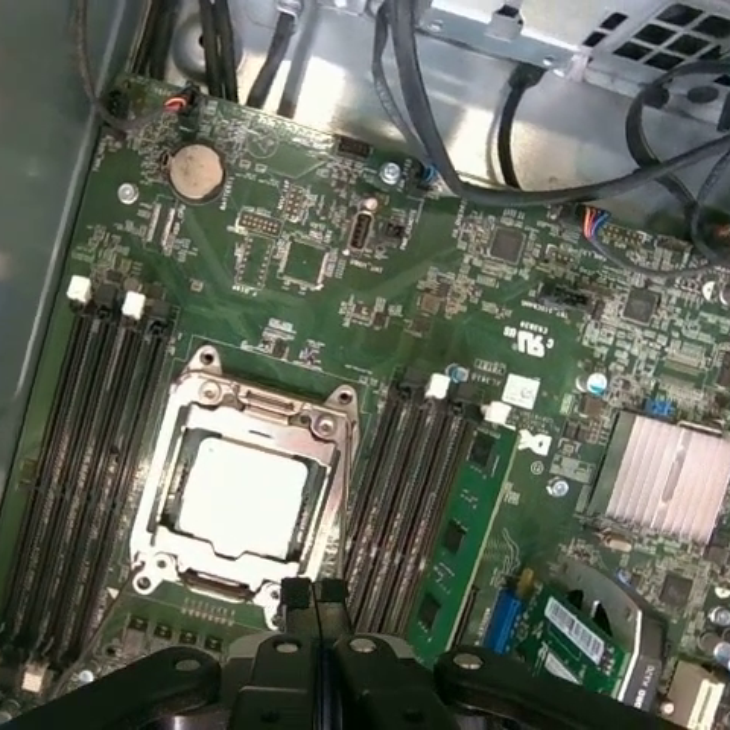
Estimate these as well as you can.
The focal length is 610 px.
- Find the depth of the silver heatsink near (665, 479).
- Roughly 22.9 cm
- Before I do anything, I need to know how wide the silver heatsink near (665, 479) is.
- Roughly 4.5 cm
